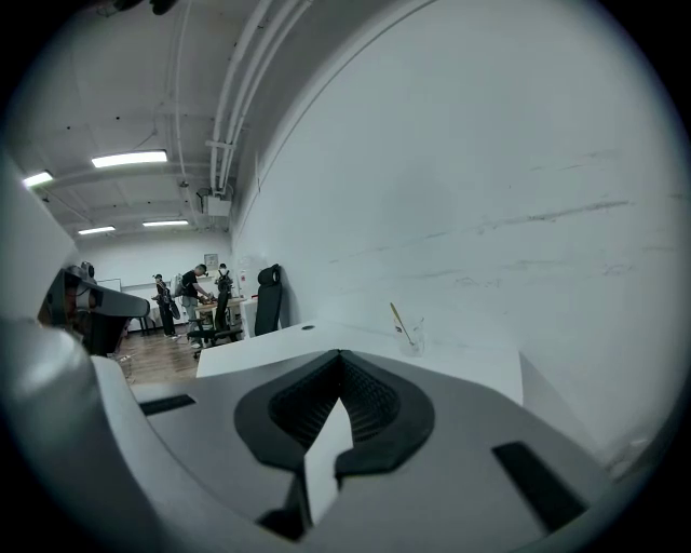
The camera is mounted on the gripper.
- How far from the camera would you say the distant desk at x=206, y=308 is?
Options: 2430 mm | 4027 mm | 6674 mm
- 2430 mm
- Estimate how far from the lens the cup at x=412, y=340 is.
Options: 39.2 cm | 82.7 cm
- 39.2 cm
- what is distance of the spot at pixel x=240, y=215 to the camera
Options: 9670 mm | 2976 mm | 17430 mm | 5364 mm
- 2976 mm
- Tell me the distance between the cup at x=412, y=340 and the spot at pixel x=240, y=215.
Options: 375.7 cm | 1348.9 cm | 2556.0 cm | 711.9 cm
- 375.7 cm
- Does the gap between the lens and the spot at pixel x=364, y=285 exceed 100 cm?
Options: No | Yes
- No
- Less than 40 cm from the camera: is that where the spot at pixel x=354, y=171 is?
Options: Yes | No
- No
